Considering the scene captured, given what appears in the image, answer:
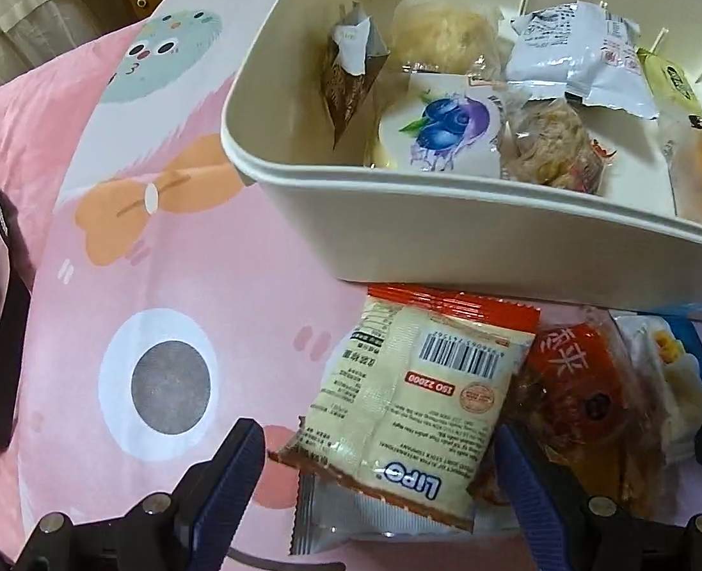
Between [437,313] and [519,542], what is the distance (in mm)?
100

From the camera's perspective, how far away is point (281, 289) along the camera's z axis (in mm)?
166

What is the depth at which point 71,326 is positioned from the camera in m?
0.169

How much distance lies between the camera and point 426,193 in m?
0.081

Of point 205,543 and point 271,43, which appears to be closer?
point 205,543

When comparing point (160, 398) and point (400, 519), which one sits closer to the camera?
point (400, 519)

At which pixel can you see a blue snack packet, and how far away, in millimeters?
(679, 378), 112 millimeters

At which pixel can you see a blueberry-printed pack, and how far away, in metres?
(448, 131), 0.128 metres

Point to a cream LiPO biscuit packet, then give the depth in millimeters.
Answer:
(410, 404), 119 millimeters

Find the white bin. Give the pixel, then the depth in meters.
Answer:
[442, 231], 0.100 meters

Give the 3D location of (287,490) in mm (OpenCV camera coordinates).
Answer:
(-26, 79, 138)

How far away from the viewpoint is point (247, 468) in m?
0.096

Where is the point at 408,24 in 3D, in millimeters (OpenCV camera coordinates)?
(28, -141, 177)

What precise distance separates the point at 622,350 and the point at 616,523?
8.0 centimetres

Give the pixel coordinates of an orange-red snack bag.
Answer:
[583,397]

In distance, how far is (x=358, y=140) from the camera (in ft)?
0.475

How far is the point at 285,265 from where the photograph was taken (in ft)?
0.555

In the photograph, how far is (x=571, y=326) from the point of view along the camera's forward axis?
127 millimetres

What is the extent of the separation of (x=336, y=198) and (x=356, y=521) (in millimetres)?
104

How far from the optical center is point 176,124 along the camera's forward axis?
0.206 metres

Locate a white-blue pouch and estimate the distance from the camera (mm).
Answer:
(576,57), 157 mm

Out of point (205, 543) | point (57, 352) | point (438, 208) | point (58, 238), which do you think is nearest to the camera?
point (205, 543)
